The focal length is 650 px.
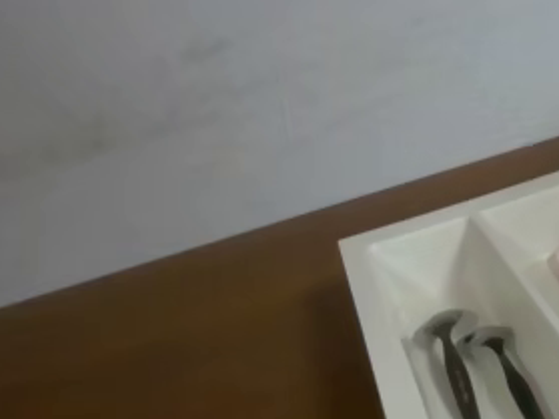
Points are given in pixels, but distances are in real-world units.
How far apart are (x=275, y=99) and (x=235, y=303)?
0.619ft

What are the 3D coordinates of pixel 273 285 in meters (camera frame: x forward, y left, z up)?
(0.524, 0.003, -0.061)

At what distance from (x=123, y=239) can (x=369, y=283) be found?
0.315 m

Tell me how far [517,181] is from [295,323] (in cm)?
23.9

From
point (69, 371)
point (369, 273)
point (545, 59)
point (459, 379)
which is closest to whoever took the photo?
point (459, 379)

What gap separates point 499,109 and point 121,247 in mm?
377

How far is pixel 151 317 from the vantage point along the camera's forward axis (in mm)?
543

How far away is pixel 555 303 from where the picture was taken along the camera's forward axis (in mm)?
379

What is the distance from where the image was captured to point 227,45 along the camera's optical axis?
0.576 meters

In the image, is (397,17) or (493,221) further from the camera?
(397,17)

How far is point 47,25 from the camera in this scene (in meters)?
0.572

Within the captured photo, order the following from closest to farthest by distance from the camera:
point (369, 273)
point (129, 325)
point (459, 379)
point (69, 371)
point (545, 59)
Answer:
point (459, 379) → point (369, 273) → point (69, 371) → point (129, 325) → point (545, 59)

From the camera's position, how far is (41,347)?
21.99 inches

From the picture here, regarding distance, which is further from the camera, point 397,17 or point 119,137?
point 119,137

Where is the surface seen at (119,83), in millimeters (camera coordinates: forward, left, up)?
(588, 129, 104)

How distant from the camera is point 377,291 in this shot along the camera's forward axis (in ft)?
1.251

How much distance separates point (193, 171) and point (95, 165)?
8.3 cm

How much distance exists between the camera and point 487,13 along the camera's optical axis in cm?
56.5

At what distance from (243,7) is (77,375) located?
31.8 cm

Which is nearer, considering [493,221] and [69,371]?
[493,221]

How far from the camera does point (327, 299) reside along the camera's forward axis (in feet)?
1.569

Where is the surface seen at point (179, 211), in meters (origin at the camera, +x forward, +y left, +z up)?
(0.628, 0.088, -0.003)

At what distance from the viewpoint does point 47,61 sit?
0.581 metres
